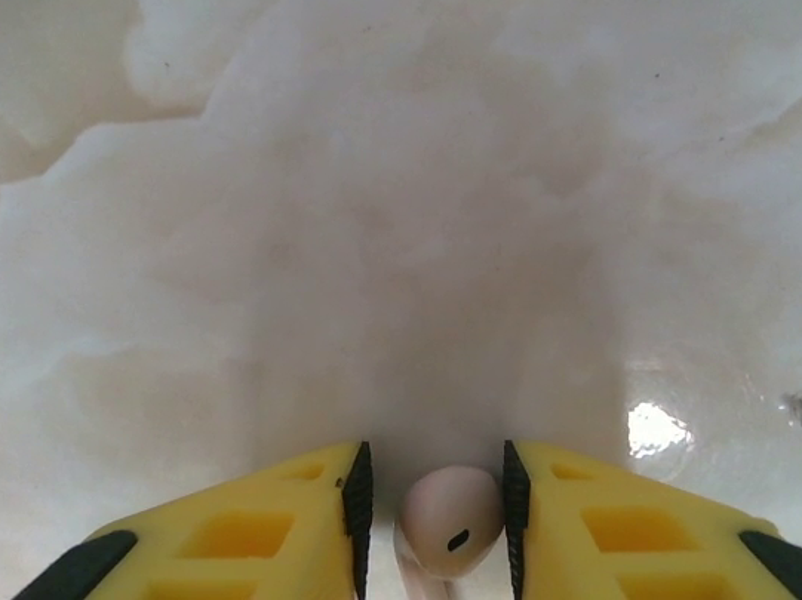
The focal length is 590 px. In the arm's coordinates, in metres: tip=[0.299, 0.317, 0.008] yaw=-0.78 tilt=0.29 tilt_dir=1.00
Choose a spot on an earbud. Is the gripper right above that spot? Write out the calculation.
Earbud: pixel (449, 525)
Going straight down, the gripper lands at: (438, 470)
Offset right in the picture ≈ 0.003 m
Offset up in the picture ≈ -0.004 m
Picture right, in the arm's axes = (cos(yaw), sin(yaw)) = (cos(-0.78), sin(-0.78)) = (0.711, -0.703)
Picture up, in the arm's axes = (-sin(yaw), cos(yaw)) = (0.703, 0.711)
Move = offset right * picture right + offset up * picture up = 0.003 * (0.711, -0.703) + (-0.004) * (0.703, 0.711) = (-0.001, -0.005) m
New position = tip + move = (0.299, 0.317) + (-0.001, -0.005) = (0.298, 0.312) m
Distance to move = sqrt((-0.001)^2 + (-0.005)^2) = 0.005 m
Lined up (within 0.02 m)? 0.005 < 0.02, so yes
